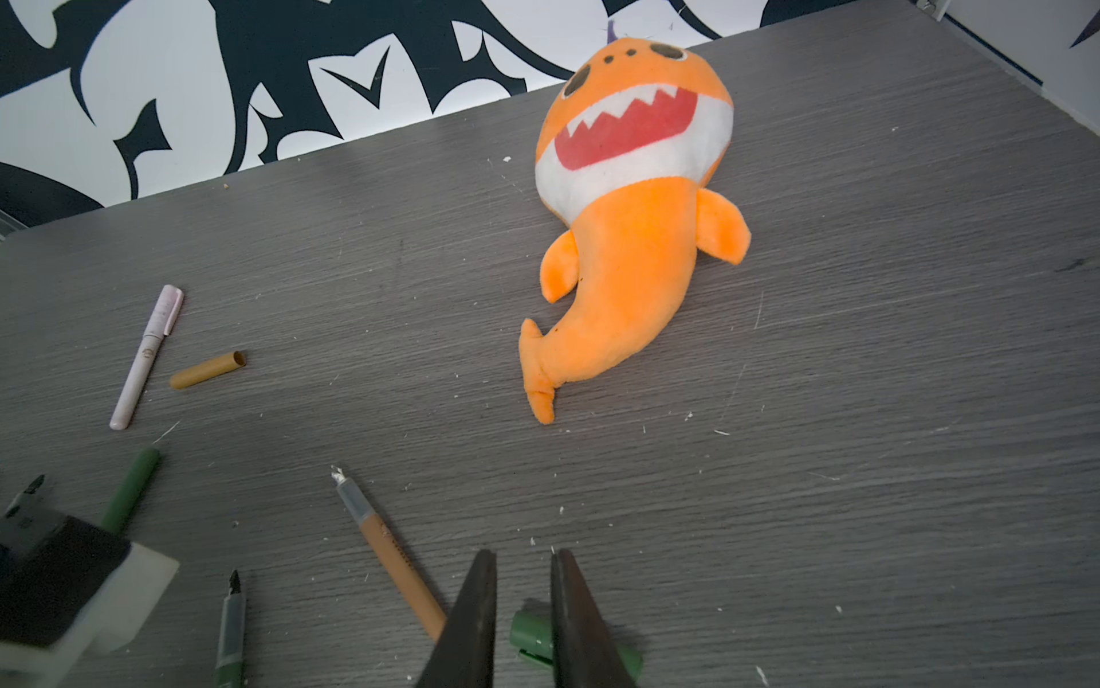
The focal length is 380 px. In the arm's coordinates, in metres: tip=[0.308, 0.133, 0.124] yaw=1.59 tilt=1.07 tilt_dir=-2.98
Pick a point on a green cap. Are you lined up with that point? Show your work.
Green cap: at (530, 638)
Spot straight below the gripper: (583, 593)
Offset right in the image ≈ -0.024 m
Offset up in the image ≈ -0.017 m
Image right, in the arm's axes = (cos(yaw), sin(yaw)) = (cos(1.59), sin(1.59)) = (-0.019, 1.000)
Image up, in the arm's axes = (-sin(yaw), cos(yaw)) = (-1.000, -0.019)
Move = offset right × image right + offset up × image up = -0.024 × (-0.019, 1.000) + (-0.017) × (-1.000, -0.019) = (0.017, -0.024) m
Target = tip + move = (0.308, 0.133) + (0.017, -0.024) = (0.325, 0.109) m
Distance to move = √(0.017² + (-0.024)²) = 0.029 m
Lined up (within 0.02 m)? 0.029 ≥ 0.02, so no
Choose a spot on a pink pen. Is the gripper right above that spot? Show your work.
Pink pen: at (133, 379)
Spot straight below the gripper: (583, 593)
Offset right in the image ≈ -0.359 m
Offset up in the image ≈ 0.151 m
Image right, in the arm's axes = (cos(yaw), sin(yaw)) = (cos(1.59), sin(1.59)) = (-0.019, 1.000)
Image up, in the arm's axes = (-sin(yaw), cos(yaw)) = (-1.000, -0.019)
Move = offset right × image right + offset up × image up = -0.359 × (-0.019, 1.000) + 0.151 × (-1.000, -0.019) = (-0.144, -0.362) m
Target = tip + move = (0.308, 0.133) + (-0.144, -0.362) = (0.164, -0.229) m
Distance to move = √((-0.144)² + (-0.362)²) = 0.390 m
Lined up (within 0.02 m)? 0.390 ≥ 0.02, so no
